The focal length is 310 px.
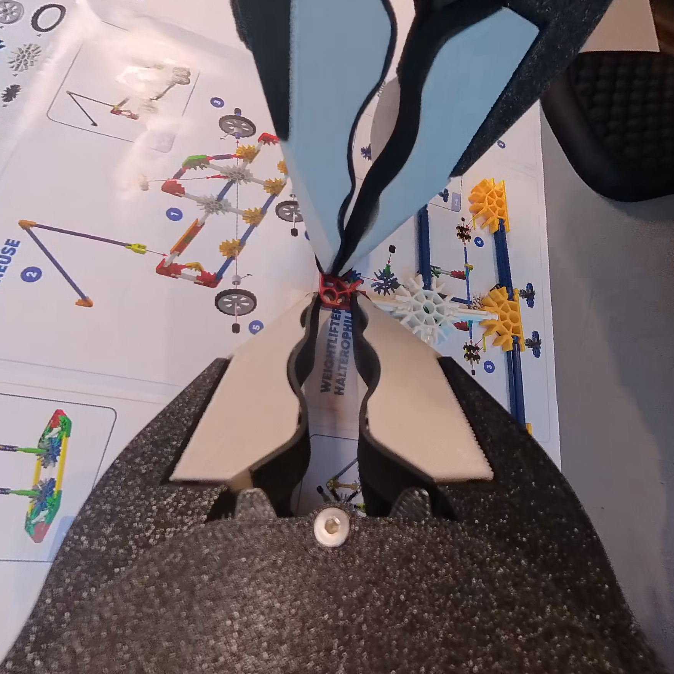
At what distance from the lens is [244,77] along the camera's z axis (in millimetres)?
173

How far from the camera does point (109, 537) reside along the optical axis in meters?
0.055

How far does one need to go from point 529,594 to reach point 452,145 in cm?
11.2

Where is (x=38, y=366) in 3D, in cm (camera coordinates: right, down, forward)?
(-11.4, 1.1, 12.0)

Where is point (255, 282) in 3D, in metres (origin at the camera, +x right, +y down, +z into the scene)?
(-0.039, -0.027, 0.149)

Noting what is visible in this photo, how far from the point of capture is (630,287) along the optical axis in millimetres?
213

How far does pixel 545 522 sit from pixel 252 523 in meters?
0.053

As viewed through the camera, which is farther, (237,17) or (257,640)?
(237,17)

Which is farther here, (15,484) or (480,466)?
(15,484)

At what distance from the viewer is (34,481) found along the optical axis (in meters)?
0.112

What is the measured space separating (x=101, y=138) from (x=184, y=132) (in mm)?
36

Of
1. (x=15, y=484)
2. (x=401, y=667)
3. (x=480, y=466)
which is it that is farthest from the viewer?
(x=15, y=484)

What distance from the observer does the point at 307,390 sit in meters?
0.144

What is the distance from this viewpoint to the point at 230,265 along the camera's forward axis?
0.148 meters

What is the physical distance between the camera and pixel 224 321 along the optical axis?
141 mm

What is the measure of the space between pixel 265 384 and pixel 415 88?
9.4 cm

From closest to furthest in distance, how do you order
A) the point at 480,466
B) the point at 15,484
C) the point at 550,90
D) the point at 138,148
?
the point at 480,466 < the point at 15,484 < the point at 138,148 < the point at 550,90

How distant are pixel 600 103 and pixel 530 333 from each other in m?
0.191

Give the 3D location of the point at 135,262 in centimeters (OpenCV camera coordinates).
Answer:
(-8.9, -3.3, 13.7)

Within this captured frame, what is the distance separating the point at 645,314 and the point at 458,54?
0.230 metres

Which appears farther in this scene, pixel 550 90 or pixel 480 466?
pixel 550 90

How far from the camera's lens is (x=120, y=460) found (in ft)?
0.223

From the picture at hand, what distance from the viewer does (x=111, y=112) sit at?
14.9 cm
